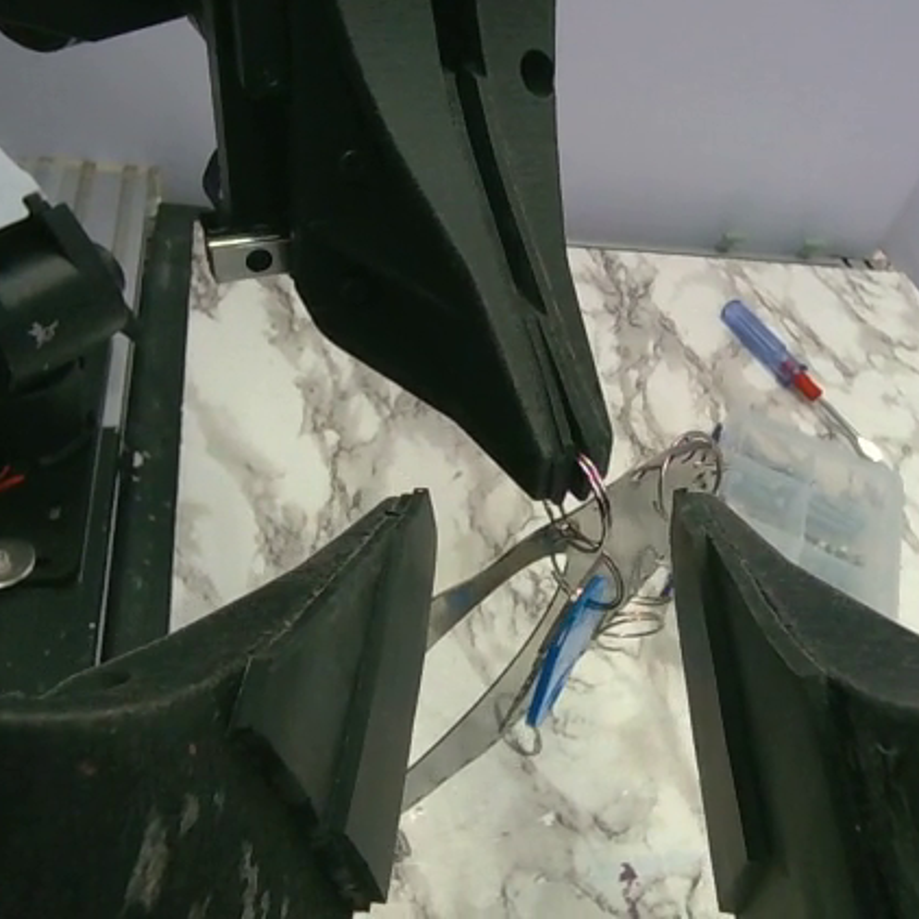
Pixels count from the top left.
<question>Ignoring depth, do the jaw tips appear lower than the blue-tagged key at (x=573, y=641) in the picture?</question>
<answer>no</answer>
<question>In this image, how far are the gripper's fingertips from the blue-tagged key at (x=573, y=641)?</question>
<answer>about 4.6 centimeters</answer>
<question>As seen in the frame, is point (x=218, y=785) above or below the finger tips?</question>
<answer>below</answer>
